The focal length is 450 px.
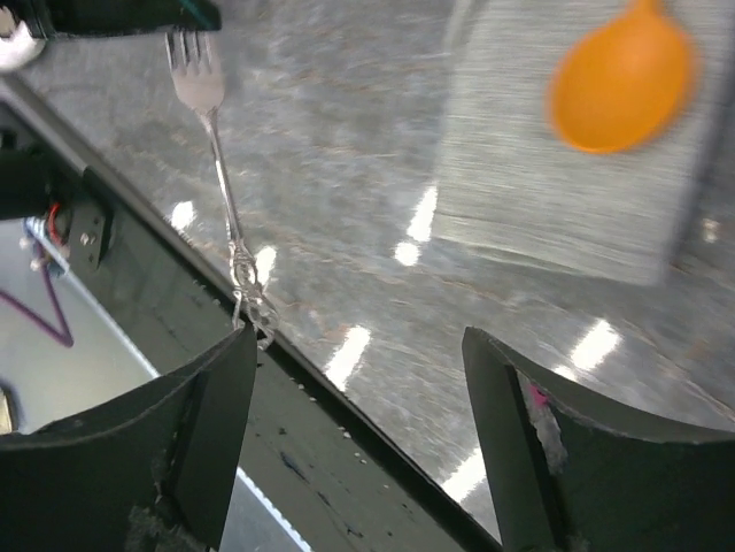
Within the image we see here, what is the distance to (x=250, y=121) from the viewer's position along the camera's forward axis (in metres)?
0.269

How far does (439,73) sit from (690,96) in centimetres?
9.8

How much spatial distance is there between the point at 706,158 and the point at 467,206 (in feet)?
0.276

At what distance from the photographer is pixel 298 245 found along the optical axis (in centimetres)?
27.3

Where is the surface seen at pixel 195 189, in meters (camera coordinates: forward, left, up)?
(0.312, 0.118, 0.061)

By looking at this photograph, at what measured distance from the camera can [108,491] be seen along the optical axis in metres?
0.064

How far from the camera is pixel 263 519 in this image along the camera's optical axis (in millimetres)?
366

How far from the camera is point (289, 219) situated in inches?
10.66

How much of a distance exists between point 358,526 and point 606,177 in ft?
0.870

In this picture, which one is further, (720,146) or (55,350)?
(55,350)

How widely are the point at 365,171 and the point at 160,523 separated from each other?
7.34 inches

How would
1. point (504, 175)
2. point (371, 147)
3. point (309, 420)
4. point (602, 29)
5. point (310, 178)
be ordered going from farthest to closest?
1. point (309, 420)
2. point (310, 178)
3. point (371, 147)
4. point (504, 175)
5. point (602, 29)

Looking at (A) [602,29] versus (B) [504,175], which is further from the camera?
(B) [504,175]

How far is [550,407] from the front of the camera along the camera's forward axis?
8.4cm

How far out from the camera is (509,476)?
0.106 m

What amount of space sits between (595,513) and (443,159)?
14.8 cm

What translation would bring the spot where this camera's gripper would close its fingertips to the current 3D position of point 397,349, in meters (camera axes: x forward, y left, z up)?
(0.102, -0.020, -0.019)

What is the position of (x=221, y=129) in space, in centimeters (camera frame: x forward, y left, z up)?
(28.4, 9.2, 9.4)

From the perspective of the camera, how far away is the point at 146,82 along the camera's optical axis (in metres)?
0.313

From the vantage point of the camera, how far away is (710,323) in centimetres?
16.8

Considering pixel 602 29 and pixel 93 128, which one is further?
pixel 93 128

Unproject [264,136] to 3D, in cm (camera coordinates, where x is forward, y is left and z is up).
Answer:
(26.5, 6.0, 8.3)

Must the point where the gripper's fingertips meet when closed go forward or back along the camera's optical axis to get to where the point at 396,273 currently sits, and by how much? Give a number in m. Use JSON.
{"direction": "forward", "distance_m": 0.090}

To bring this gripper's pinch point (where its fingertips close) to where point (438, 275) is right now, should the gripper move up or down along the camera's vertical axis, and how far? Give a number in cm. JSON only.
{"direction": "up", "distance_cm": 2.2}

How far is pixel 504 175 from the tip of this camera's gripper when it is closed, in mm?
89

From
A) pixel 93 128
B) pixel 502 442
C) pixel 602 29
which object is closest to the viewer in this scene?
pixel 502 442

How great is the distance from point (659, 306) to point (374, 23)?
0.176 meters
